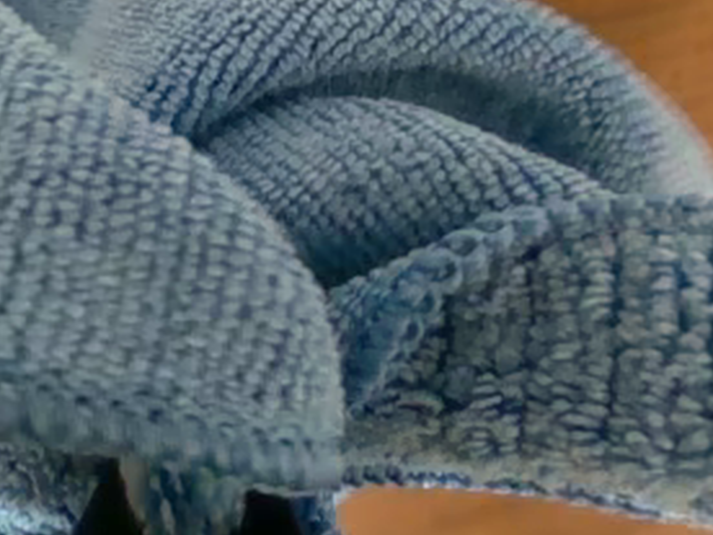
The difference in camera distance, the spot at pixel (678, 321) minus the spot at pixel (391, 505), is -6.3 inches.
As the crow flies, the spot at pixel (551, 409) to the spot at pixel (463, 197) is 1.1 inches.
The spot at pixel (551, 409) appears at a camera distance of 3.6 inches.
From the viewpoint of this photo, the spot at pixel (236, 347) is 2.9 inches away.
